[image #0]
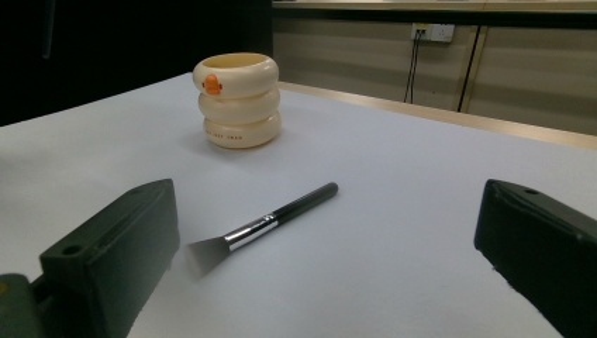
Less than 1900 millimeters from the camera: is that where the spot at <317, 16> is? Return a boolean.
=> true
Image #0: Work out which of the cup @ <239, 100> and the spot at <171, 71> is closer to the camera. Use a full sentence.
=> The nearer to the camera, of the cup @ <239, 100> and the spot at <171, 71>, is the cup @ <239, 100>.
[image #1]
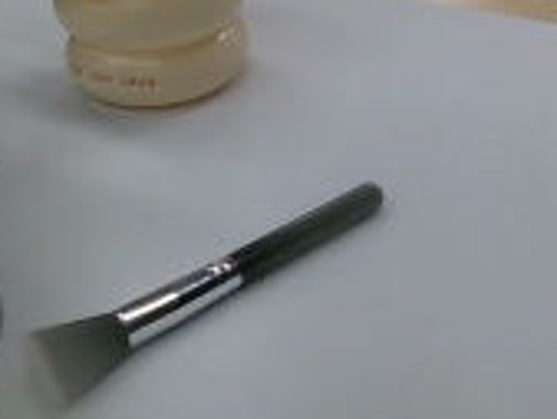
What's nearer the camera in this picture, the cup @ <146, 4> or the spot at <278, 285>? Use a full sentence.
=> Between the cup @ <146, 4> and the spot at <278, 285>, the lens is nearest to the spot at <278, 285>.
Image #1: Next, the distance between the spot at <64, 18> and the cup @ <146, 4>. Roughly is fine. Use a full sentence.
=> The direct distance between the spot at <64, 18> and the cup @ <146, 4> works out to 52 millimeters.
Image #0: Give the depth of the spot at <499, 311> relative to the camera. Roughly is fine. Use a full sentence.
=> The estimated depth of the spot at <499, 311> from the camera is 187 millimeters.
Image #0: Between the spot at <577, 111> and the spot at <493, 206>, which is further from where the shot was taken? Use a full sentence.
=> Of the spot at <493, 206> and the spot at <577, 111>, the more remote from the camera is the spot at <577, 111>.
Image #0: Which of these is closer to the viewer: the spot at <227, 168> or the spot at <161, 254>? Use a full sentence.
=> Of the spot at <161, 254> and the spot at <227, 168>, the one nearer the lens is the spot at <161, 254>.
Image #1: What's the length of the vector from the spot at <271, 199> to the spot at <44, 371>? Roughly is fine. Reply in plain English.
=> Straight-line distance, the spot at <271, 199> to the spot at <44, 371>: 118 millimeters.
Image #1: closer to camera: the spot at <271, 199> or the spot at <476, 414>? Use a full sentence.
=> Of the spot at <271, 199> and the spot at <476, 414>, the one in front from the camera's view is the spot at <476, 414>.
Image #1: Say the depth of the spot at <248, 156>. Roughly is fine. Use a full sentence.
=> The camera's distance to the spot at <248, 156> comes out to 336 millimeters.
